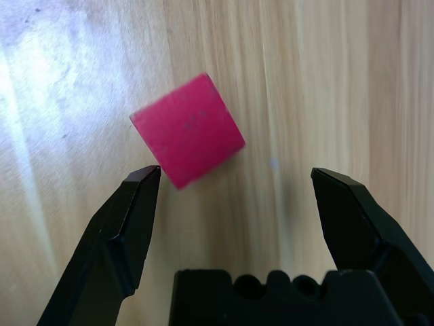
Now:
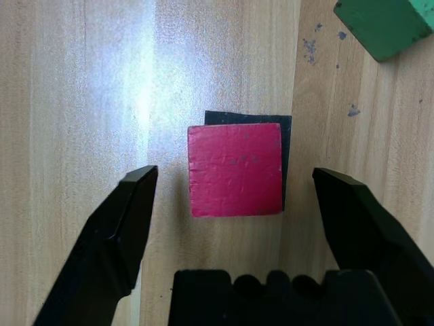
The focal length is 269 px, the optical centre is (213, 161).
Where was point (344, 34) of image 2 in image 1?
out of view
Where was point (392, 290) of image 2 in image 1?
on the gripper
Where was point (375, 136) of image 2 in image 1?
out of view
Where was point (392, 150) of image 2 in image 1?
out of view
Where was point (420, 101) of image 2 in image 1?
out of view
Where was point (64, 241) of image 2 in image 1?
out of view
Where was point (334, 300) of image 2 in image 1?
on the gripper
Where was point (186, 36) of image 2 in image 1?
out of view
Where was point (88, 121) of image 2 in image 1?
out of view
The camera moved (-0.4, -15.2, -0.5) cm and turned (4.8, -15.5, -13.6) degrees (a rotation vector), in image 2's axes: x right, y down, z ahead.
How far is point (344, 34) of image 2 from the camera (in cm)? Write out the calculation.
Match in image 1: out of view, so can't triangulate
Depth by eye ≈ 15.1 cm
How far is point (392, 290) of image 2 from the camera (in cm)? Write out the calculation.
Match in image 1: it moves with the camera, so can't triangulate
Depth by eye ≈ 7.8 cm
